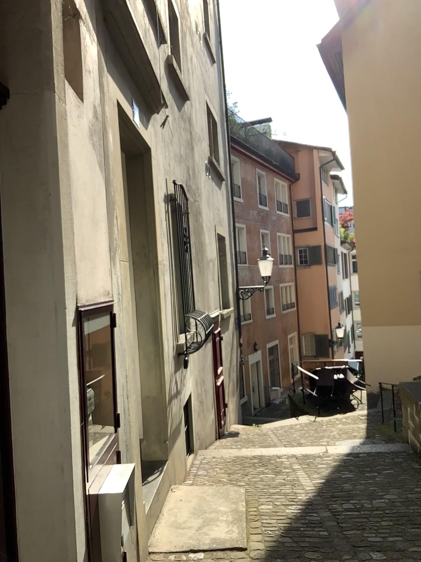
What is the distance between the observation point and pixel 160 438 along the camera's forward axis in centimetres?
425

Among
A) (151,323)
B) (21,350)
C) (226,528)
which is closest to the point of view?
(21,350)

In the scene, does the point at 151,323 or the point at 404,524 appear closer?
the point at 404,524

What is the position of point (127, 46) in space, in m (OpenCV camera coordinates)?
(-0.56, -1.56, 3.22)

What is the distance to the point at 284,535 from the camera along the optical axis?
326 cm

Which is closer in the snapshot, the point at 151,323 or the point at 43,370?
the point at 43,370

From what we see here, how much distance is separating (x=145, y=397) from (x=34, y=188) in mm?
2756

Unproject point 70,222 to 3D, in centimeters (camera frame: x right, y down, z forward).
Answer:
(-54, -23, 188)

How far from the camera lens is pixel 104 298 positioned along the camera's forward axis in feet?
7.84

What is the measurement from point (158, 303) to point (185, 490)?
1.61 metres

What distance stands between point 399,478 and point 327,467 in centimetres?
70

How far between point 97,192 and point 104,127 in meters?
0.43

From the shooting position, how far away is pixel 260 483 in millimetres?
4367

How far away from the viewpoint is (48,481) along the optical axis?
5.81 feet

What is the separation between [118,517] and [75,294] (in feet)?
3.31

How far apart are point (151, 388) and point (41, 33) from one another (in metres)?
3.07

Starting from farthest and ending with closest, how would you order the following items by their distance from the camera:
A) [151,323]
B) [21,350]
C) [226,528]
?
[151,323] → [226,528] → [21,350]

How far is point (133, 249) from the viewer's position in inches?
171

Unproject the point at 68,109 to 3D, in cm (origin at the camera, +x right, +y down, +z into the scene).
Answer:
(-60, -73, 205)

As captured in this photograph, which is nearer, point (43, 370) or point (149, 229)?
point (43, 370)

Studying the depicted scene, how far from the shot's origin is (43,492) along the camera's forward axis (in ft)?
5.81

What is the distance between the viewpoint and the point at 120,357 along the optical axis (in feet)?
8.99

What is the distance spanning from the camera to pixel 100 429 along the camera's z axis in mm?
2544
